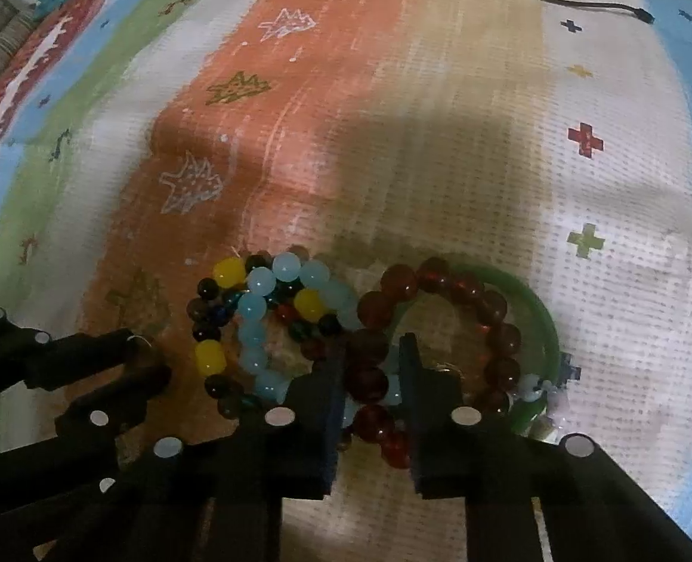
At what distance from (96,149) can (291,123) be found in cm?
14.0

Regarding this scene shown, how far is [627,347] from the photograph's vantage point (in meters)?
0.12

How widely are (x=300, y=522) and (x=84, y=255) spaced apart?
0.18 meters

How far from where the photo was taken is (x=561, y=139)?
14.5 cm

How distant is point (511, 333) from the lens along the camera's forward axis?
0.13 meters

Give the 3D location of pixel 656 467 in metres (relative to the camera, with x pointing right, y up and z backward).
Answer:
(0.130, -0.085, -0.100)

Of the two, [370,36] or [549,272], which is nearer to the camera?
[549,272]

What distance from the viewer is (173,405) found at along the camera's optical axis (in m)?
0.14

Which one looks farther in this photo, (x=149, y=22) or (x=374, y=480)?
(x=149, y=22)

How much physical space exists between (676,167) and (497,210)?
0.12 metres

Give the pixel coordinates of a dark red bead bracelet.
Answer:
(373,382)

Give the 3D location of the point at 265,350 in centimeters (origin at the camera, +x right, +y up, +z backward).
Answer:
(-3.3, -2.8, -14.6)

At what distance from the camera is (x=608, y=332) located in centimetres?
12.1

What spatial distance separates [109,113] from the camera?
0.647 ft

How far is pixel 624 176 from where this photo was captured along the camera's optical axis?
135mm

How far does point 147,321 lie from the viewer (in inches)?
6.07

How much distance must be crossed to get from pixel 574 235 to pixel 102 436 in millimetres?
195

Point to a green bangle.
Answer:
(544, 323)
